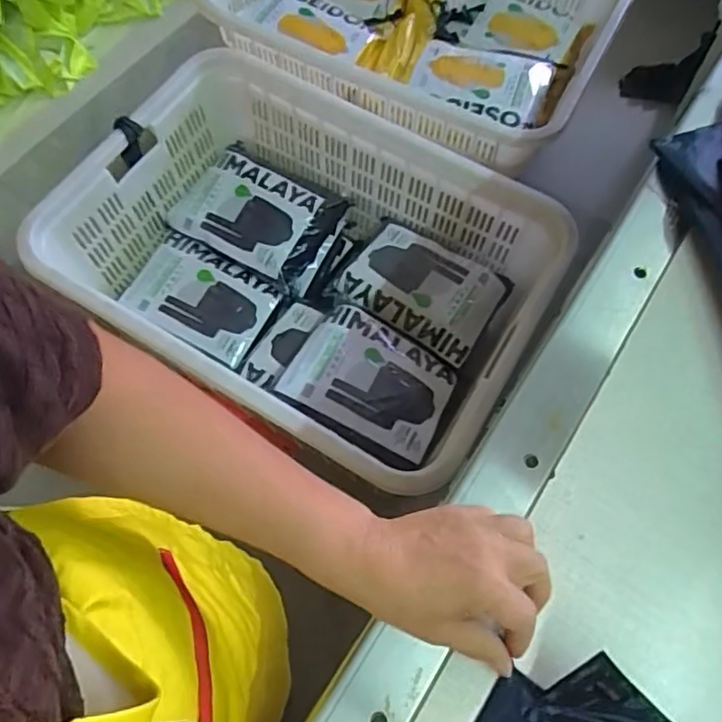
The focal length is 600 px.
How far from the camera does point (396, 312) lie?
113.4 cm

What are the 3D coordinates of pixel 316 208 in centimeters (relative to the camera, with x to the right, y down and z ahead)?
(-9.3, -32.0, 124.3)

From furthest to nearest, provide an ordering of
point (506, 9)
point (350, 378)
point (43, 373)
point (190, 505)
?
point (506, 9) → point (350, 378) → point (190, 505) → point (43, 373)

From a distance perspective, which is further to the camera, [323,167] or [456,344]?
[323,167]

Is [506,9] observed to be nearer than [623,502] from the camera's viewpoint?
No

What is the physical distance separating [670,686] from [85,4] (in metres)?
1.919

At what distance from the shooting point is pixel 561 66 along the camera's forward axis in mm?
1324

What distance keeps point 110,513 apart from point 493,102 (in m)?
1.138

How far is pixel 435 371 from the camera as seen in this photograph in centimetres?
109.3

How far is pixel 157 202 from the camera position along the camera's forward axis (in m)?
1.200

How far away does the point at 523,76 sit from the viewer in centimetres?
128.8

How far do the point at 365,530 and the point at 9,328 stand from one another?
0.212m

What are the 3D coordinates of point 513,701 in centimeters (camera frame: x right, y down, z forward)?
(9.0, 20.2, 35.5)

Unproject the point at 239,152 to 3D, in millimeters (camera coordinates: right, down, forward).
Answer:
(-261, -447, 1270)

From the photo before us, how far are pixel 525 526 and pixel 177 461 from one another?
21.1cm

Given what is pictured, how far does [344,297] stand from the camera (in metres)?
1.158

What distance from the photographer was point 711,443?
16.93 inches

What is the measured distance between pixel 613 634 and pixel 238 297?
0.963 meters

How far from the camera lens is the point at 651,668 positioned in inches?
14.60

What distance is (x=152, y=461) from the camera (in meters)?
0.340

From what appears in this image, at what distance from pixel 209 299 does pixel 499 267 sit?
0.587m

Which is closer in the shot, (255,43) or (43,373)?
(43,373)

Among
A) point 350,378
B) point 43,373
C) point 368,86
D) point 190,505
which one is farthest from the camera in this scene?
point 368,86
